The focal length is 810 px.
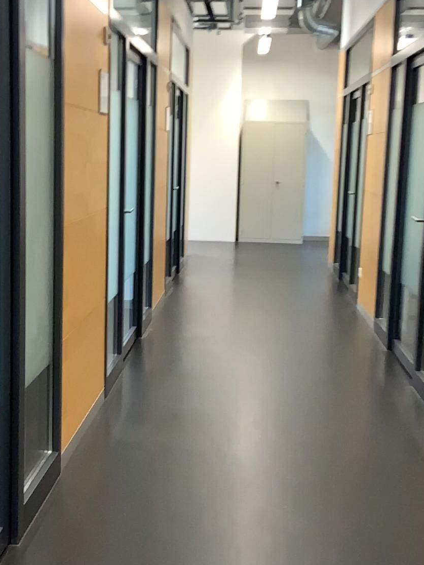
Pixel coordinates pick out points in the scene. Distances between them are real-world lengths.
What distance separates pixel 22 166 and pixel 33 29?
0.89m

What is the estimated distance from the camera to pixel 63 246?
3506 millimetres

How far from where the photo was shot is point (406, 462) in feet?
12.4

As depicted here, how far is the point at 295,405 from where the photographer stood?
4509 mm

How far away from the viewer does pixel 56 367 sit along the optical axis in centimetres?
352

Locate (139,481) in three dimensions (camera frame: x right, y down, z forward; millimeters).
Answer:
(-305, 837, 3424)

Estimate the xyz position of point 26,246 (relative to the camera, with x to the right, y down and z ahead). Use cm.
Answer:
(-66, -13, 283)

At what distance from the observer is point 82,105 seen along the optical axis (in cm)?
353

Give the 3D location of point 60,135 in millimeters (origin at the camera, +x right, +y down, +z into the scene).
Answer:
(-650, -626, 3419)

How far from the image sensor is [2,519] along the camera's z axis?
2805mm

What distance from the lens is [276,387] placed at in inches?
190

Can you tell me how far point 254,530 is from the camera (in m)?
3.02

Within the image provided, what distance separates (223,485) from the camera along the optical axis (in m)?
3.42
